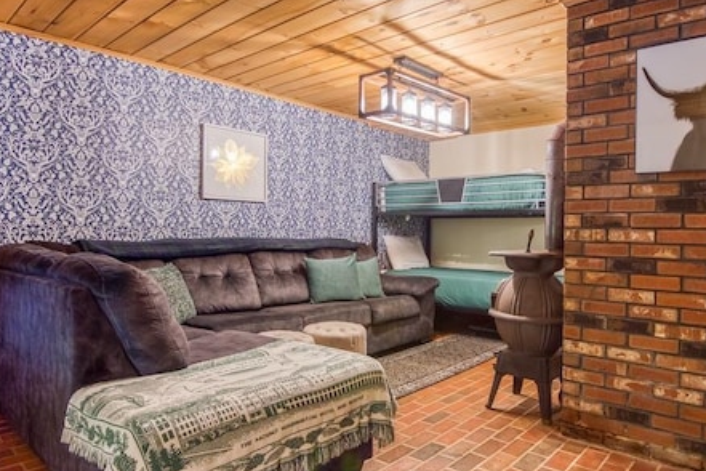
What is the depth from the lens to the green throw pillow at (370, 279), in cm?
463.7
